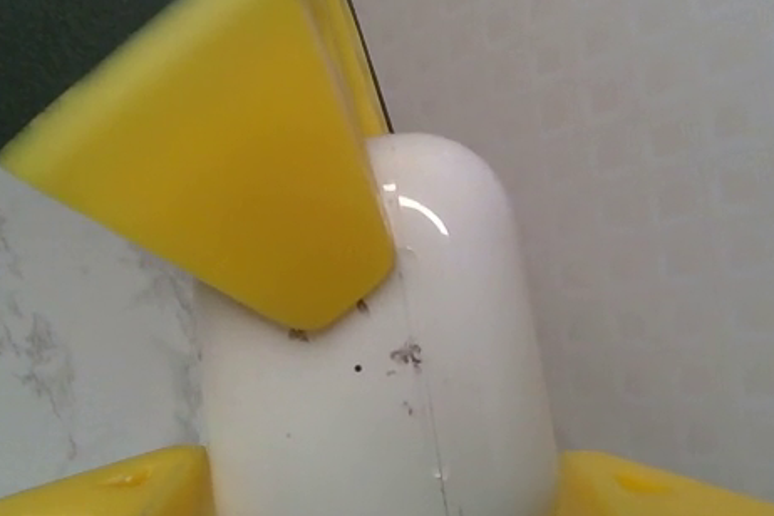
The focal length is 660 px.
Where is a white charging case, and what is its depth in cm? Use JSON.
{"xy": [382, 446], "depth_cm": 7.6}
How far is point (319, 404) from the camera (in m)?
0.076
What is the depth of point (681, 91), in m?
0.502
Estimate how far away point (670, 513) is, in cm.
7.0
